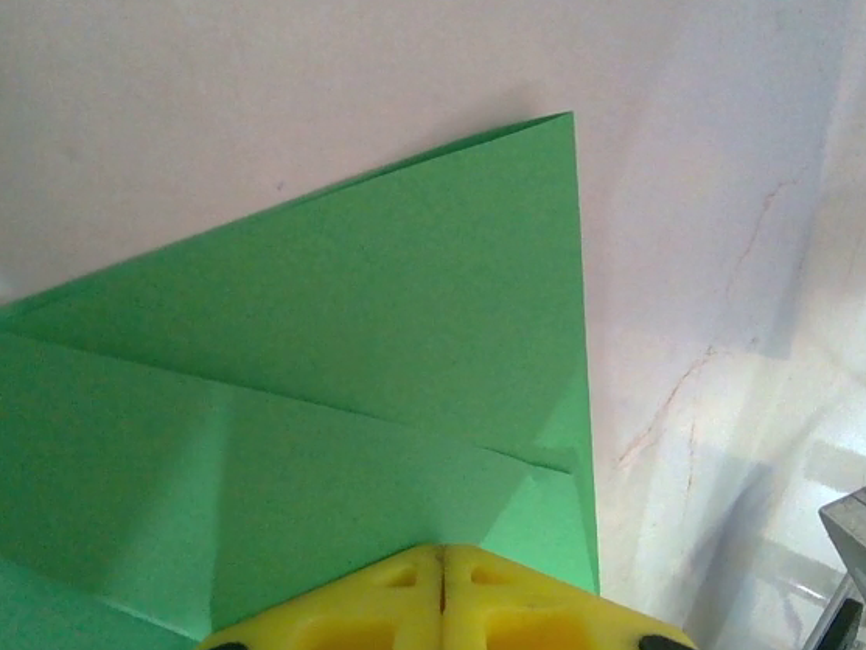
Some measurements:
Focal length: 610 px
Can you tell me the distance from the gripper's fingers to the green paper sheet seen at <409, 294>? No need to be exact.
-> 0.05 m
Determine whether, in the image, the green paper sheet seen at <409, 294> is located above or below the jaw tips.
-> above
